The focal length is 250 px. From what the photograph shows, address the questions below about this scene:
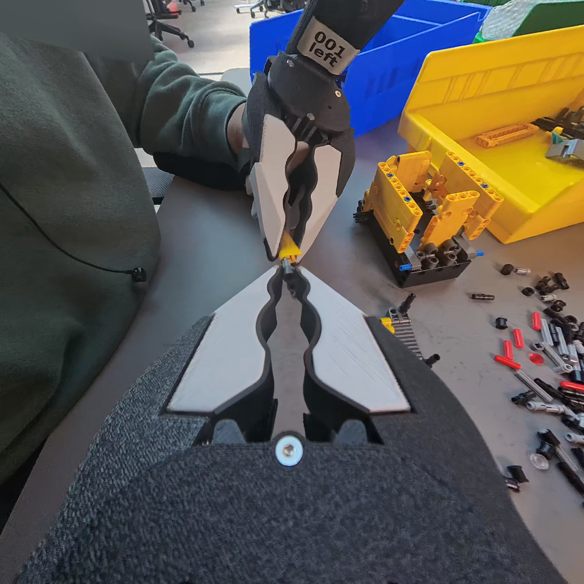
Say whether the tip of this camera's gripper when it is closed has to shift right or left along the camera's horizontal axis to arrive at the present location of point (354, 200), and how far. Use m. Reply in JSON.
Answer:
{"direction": "right", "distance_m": 0.076}

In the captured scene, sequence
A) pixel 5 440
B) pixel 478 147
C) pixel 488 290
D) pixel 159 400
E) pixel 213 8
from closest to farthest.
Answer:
1. pixel 159 400
2. pixel 5 440
3. pixel 488 290
4. pixel 478 147
5. pixel 213 8

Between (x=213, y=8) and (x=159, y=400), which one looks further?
(x=213, y=8)

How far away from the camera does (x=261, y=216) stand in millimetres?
167

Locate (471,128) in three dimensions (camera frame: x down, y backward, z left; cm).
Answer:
(-23.0, -34.5, -25.2)

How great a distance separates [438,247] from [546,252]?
0.130m

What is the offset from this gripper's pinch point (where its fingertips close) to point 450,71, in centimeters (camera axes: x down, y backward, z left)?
(-23.9, -13.0, -18.2)

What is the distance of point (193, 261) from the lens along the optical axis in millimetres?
258

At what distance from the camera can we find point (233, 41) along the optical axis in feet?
9.167

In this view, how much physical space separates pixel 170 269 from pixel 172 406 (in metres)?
0.218

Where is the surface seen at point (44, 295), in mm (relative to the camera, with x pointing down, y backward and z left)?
(2, -169, 171)

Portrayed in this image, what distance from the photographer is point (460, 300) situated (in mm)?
219

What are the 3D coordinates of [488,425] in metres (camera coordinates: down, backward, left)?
(0.091, -0.167, -0.134)

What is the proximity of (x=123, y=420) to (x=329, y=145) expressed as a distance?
0.212 meters

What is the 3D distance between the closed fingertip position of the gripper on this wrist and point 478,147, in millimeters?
370

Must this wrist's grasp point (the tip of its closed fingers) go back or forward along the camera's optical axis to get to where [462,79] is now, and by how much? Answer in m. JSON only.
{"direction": "forward", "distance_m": 0.140}

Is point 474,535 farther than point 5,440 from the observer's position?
No

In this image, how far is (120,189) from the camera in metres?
0.227

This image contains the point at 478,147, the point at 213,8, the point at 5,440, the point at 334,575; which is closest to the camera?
the point at 334,575

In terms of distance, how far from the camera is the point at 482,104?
0.324 metres

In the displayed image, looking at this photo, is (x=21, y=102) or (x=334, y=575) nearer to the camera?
(x=334, y=575)

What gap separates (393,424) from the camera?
60 mm

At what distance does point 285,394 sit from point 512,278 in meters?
0.233

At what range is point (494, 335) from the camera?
0.659 feet

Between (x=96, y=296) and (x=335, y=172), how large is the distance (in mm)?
217

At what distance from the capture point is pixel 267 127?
17.1cm
